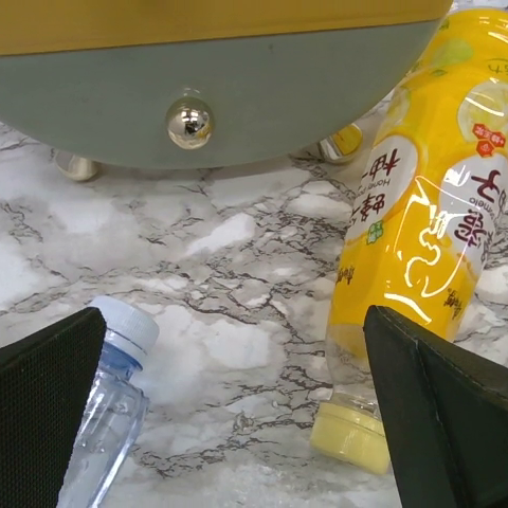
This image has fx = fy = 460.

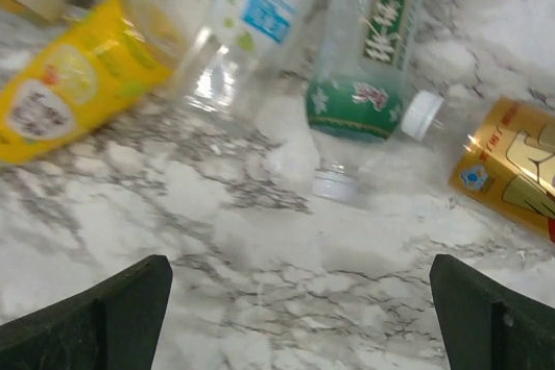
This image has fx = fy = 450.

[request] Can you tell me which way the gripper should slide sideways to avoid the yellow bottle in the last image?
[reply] right
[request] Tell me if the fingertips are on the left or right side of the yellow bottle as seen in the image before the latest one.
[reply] left
